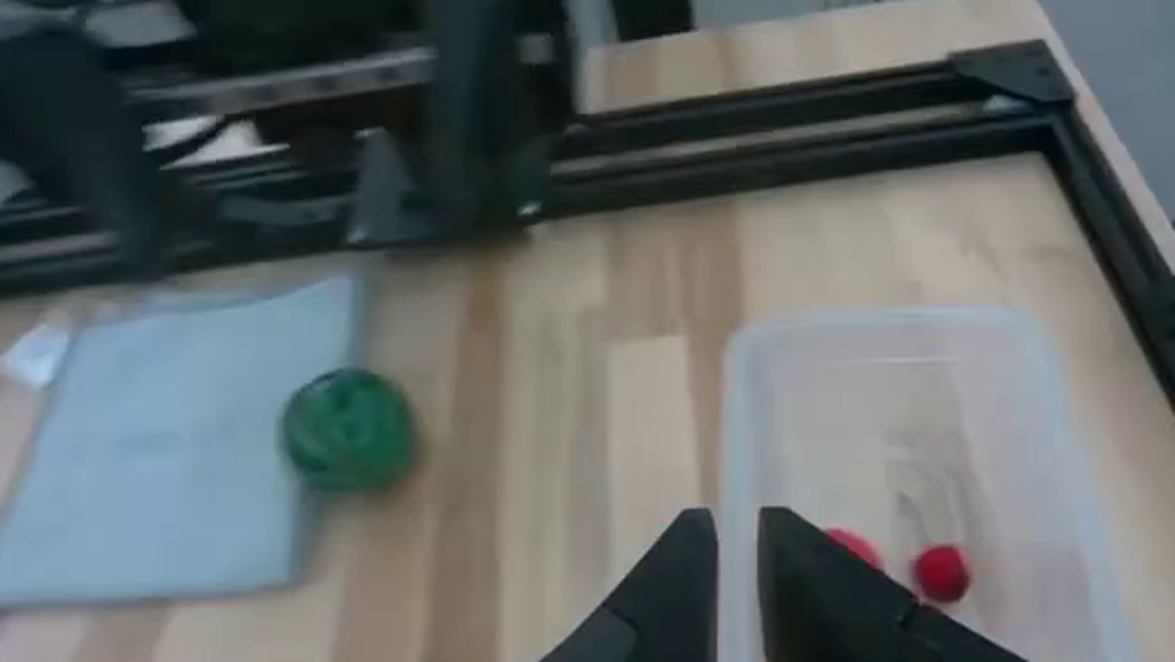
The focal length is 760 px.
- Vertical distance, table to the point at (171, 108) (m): 0.201
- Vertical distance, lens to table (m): 0.323
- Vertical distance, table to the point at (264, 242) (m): 0.019
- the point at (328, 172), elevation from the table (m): 0.020
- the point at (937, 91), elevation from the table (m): 0.015
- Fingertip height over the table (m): 0.220
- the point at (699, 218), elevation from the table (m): 0.000
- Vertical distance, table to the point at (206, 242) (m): 0.021
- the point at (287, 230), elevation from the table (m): 0.023
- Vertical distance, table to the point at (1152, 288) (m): 0.018
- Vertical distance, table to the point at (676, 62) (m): 0.000
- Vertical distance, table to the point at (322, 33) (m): 0.201
